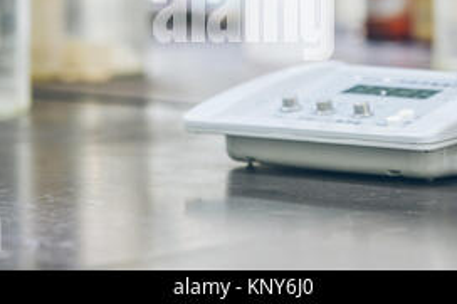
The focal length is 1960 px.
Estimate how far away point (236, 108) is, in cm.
149.1
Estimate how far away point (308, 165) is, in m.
1.45
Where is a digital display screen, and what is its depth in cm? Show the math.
Position in the image: (392, 91)
Edge pixels: (346, 89), (437, 93)
Size in the image = √((437 − 346)² + (93 − 89)²) = 91 px
True size ≈ 6.9 cm
Distance from the camera = focal length × true size / size in the image = 1960 × 6.9 / 91 = 148.6 cm
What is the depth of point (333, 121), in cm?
143.2
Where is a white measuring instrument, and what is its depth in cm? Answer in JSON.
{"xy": [353, 120], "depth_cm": 142.9}
